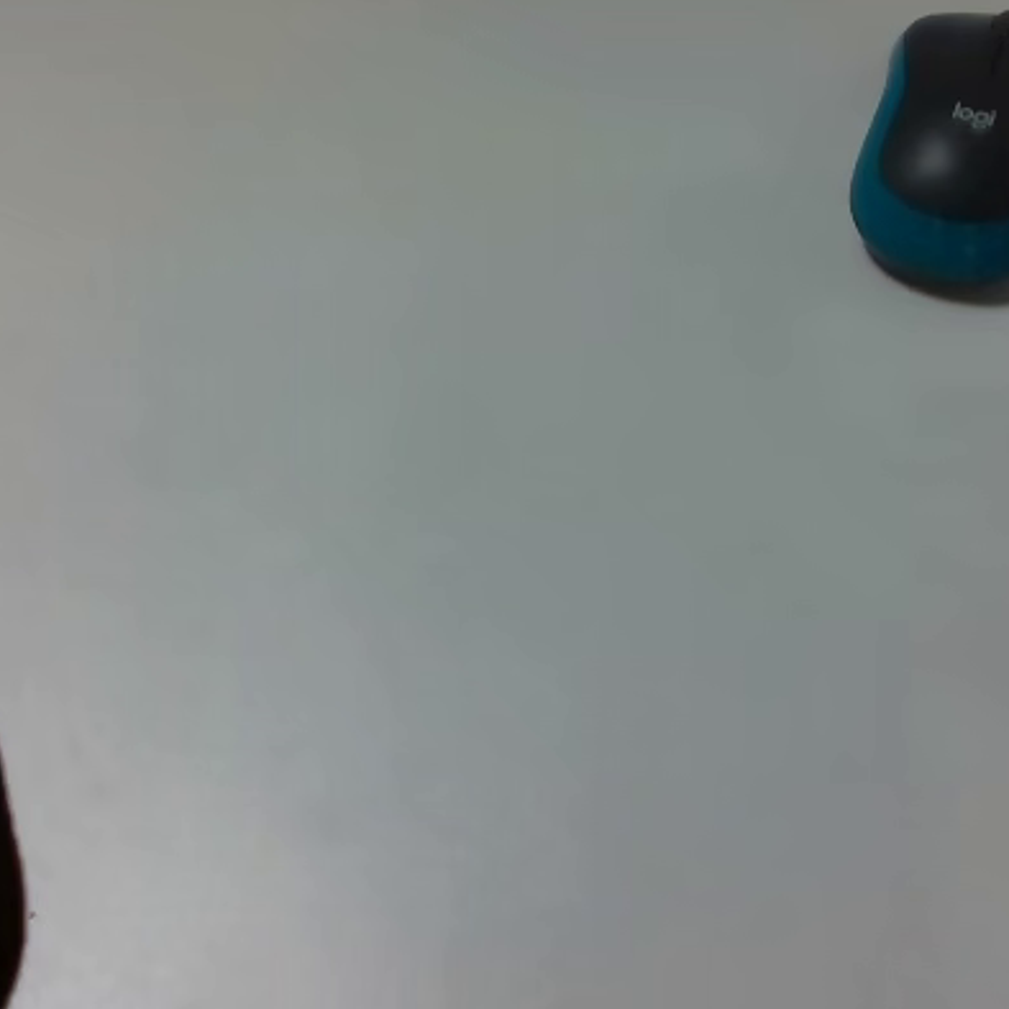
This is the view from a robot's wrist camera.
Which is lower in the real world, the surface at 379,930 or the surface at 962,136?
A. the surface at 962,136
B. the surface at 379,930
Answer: B
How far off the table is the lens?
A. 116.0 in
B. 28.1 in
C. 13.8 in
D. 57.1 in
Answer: C
